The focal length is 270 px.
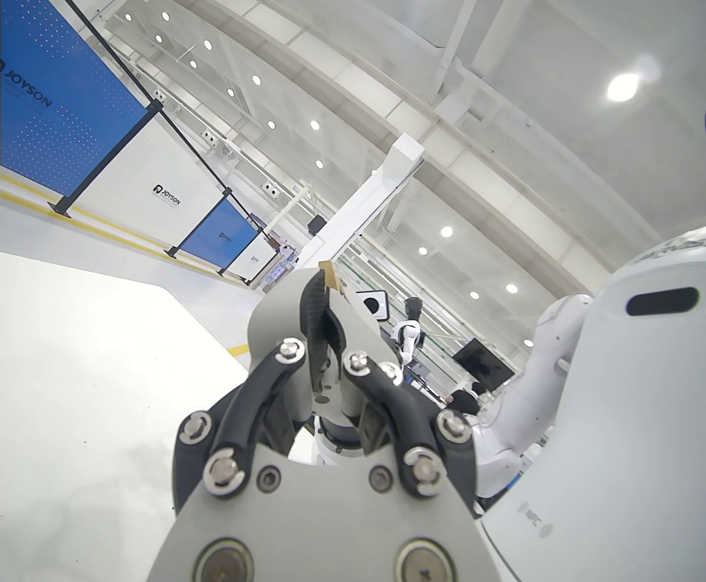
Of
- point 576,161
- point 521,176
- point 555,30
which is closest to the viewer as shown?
point 555,30

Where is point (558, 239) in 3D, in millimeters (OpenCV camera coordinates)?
(3122, -761, 3521)

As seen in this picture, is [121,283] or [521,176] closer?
[121,283]

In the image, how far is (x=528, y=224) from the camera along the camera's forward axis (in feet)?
11.640

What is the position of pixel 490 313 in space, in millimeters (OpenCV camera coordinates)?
(3820, 481, 6335)

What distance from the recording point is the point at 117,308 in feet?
1.569

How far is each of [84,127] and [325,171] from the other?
516.4cm

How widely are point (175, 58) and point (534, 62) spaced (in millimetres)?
7945

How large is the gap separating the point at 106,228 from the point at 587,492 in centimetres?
323.6

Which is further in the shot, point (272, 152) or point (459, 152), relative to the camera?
point (272, 152)

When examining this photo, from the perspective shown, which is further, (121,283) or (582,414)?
(121,283)

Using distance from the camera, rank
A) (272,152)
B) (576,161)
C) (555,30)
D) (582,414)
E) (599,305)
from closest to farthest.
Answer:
(582,414) → (599,305) → (555,30) → (576,161) → (272,152)

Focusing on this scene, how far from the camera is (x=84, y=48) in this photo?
1358 mm

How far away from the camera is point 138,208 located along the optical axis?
2.534m

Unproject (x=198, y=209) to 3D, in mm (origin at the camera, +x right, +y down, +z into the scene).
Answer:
(-1685, -1060, 3242)

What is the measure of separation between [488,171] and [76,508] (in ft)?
14.907

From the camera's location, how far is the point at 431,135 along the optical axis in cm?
362.9

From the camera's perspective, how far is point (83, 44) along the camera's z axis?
52.47 inches

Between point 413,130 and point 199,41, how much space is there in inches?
212.96

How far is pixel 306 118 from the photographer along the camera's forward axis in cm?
522.9

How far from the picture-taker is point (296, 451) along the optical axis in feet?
1.790

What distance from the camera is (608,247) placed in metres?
3.267

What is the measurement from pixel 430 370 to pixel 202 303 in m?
5.363
